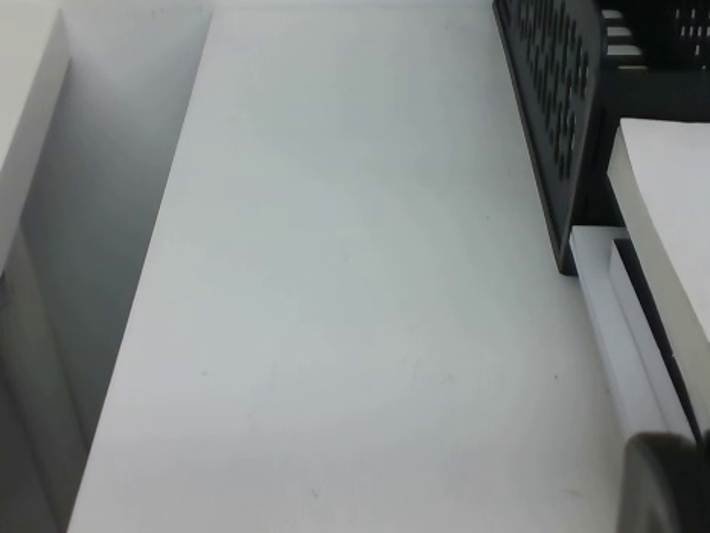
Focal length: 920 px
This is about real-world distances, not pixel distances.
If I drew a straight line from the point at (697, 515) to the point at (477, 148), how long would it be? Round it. 0.40 metres
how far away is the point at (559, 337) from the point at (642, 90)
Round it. 0.10 metres
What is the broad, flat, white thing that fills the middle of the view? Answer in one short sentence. It looks like a white tabletop or shelf surface.
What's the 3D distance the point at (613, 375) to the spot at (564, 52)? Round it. 0.15 metres
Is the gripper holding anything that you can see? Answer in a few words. Nothing that I can see
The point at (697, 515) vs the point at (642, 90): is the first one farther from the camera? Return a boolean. False
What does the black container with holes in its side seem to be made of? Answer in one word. Plastic
